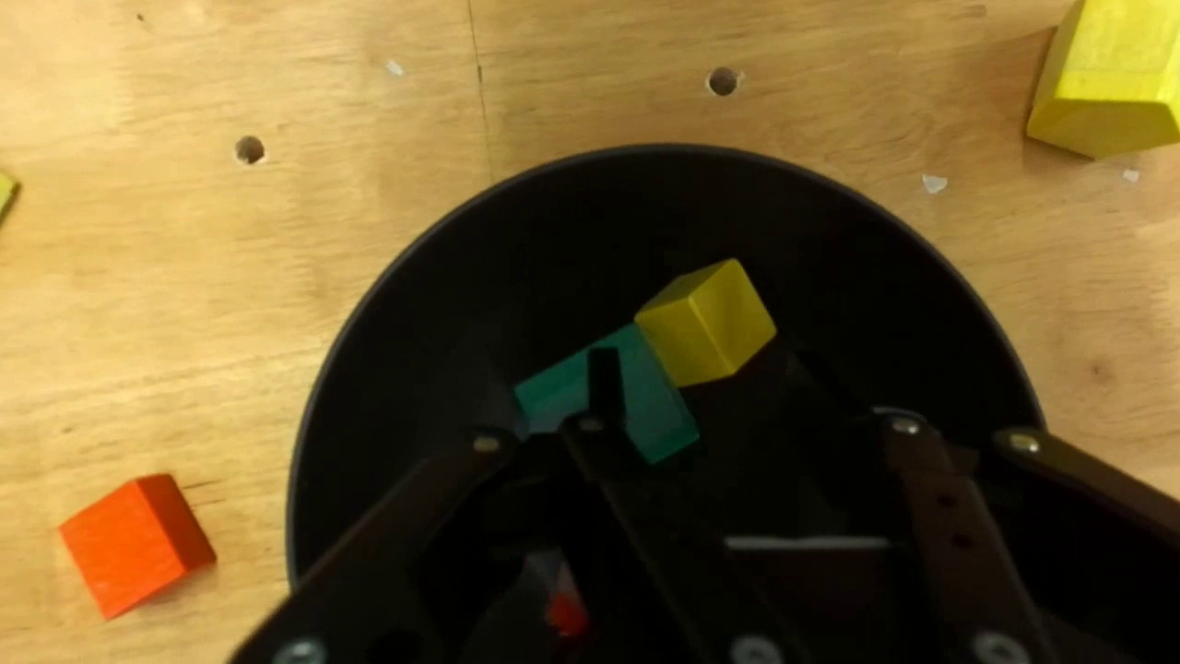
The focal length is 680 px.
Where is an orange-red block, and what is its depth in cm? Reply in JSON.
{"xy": [129, 549], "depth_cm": 20.2}
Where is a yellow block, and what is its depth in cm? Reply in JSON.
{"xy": [707, 324], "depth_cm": 16.6}
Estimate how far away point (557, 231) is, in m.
0.174
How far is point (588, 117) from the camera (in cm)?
22.5
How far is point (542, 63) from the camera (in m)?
0.227
